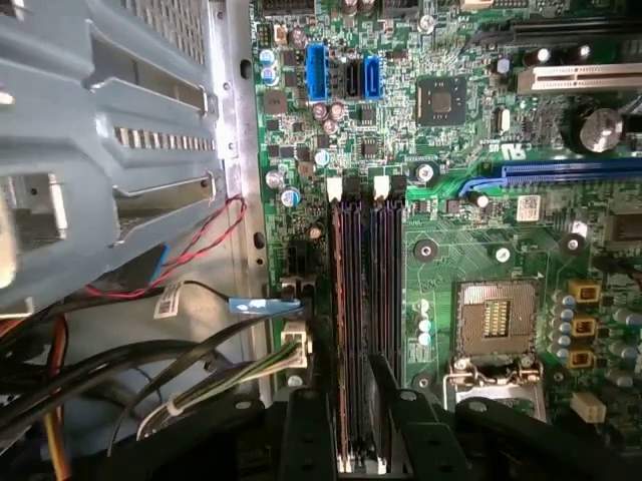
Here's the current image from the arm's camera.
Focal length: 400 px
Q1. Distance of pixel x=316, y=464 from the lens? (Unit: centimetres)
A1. 7.8 cm

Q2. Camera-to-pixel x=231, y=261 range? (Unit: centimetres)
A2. 21.4 cm

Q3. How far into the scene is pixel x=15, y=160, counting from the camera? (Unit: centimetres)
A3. 6.1 cm

